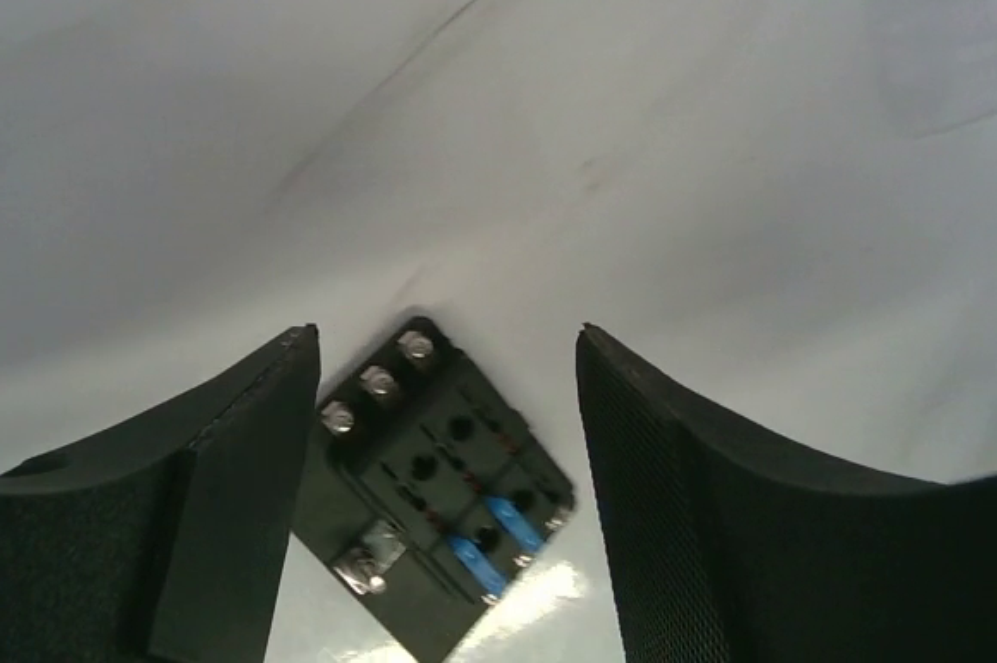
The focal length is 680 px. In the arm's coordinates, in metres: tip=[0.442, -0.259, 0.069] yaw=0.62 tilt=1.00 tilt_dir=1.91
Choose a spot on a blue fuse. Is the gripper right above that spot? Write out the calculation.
Blue fuse: at (506, 512)
Spot straight below the gripper: (356, 325)
Gap right in the picture ≈ 0.036 m
Gap up in the picture ≈ -0.051 m
Picture right, in the arm's axes = (cos(yaw), sin(yaw)) = (cos(0.62), sin(0.62)) = (0.814, 0.581)
Picture up, in the arm's axes = (-sin(yaw), cos(yaw)) = (-0.581, 0.814)
Move = gap right · picture right + gap up · picture up = 0.036 · (0.814, 0.581) + (-0.051) · (-0.581, 0.814) = (0.059, -0.021) m
Goal = tip + move = (0.442, -0.259) + (0.059, -0.021) = (0.501, -0.280) m
Length of the move = √(0.059² + (-0.021)²) = 0.063 m
Lined up (within 0.02 m)? 0.063 ≥ 0.02, so no
